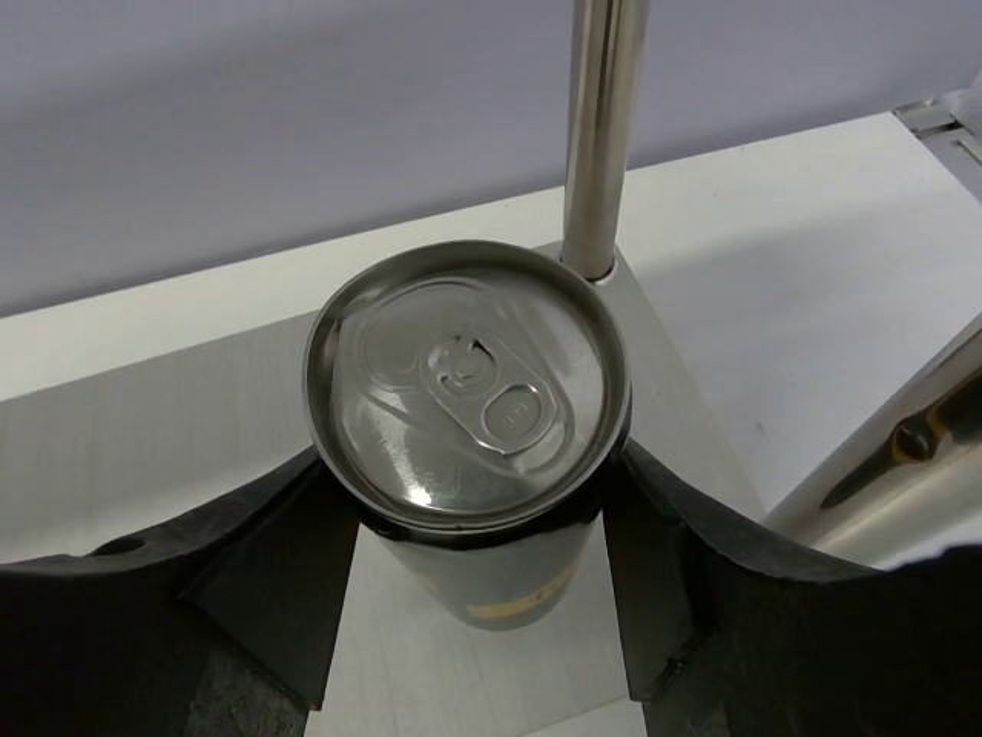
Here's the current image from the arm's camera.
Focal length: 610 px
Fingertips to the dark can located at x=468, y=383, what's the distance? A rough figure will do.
The gap is 5 cm.
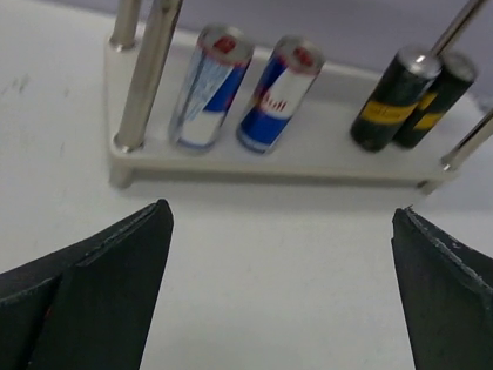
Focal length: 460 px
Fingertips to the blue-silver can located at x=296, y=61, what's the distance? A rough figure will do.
The gap is 32 cm.
